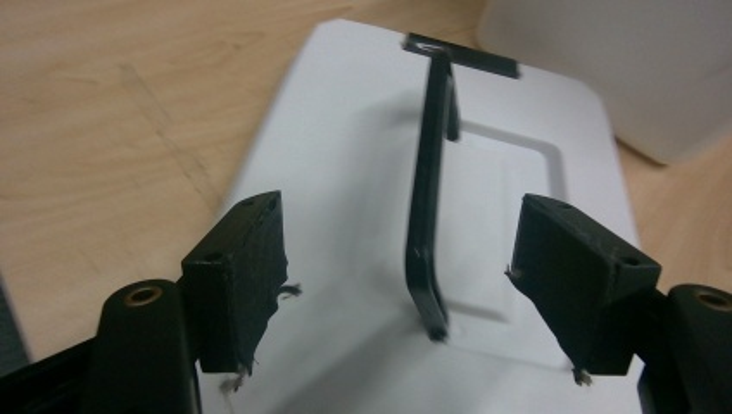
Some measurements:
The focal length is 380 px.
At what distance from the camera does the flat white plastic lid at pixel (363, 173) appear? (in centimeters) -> Approx. 16.3 centimeters.
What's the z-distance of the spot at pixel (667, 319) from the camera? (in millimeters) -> Approx. 63 millimeters.
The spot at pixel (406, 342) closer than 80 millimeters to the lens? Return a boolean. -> False
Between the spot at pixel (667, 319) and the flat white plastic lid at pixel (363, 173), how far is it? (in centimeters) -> Approx. 11.8 centimeters.
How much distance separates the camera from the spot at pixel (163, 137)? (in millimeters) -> Approx. 184 millimeters.
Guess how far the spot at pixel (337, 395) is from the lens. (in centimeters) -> Approx. 11.7 centimeters.
